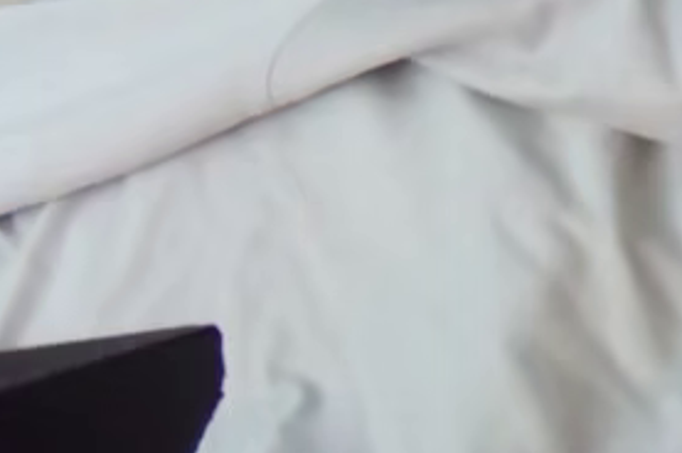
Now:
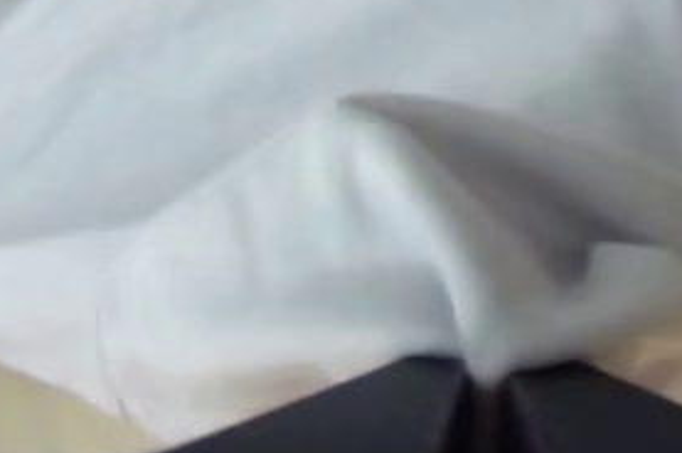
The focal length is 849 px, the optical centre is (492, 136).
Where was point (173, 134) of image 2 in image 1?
hidden
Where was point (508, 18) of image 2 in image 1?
[462, 268]
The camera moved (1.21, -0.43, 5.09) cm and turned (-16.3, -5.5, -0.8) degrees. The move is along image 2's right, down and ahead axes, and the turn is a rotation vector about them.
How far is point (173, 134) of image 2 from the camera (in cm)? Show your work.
Same point in image 1: hidden, so can't triangulate
Estimated depth: about 26.2 cm
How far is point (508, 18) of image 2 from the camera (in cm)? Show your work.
Same point in image 1: (462, 268)
Lens distortion: small
With the camera's turn undone = (462, 268) rotated by (16.3, 5.5, 0.8) degrees = (544, 25)
Disparity in x = 544 - 508 = 36 px
Pixels from centre = 544 - 492 = 52 px
Depth = (focal length * move right - pixels from centre * move ahead) / disparity = (849 * 1.21 - 52 * 5.09) / 36 = (1027.29 - 264.68) / 36 = 762.61 / 36 = 21.2 cm
